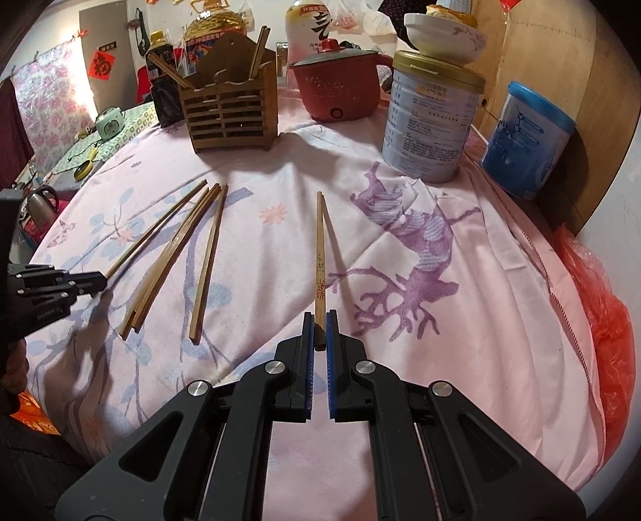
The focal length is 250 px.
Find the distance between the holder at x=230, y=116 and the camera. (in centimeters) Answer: approximately 31.4 cm
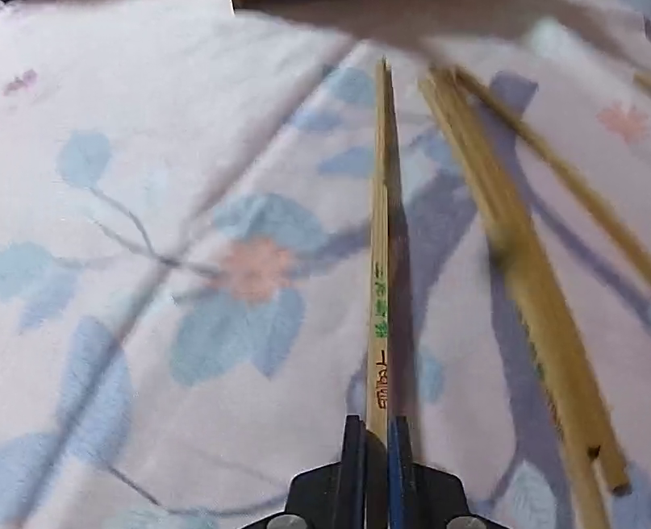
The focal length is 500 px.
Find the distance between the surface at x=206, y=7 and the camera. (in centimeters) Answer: approximately 28.7 cm
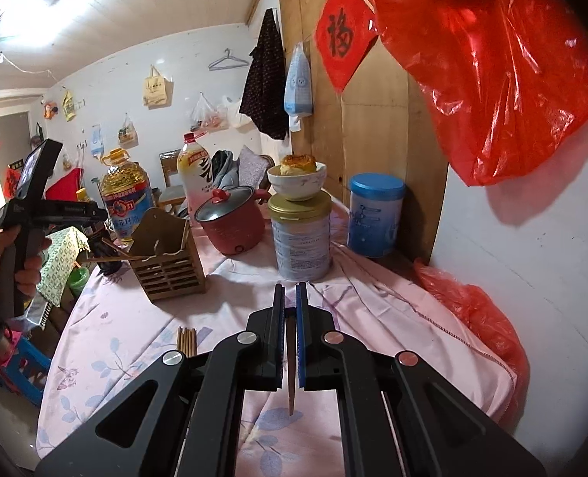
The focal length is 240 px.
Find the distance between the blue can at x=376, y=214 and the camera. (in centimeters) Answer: approximately 49.8 cm
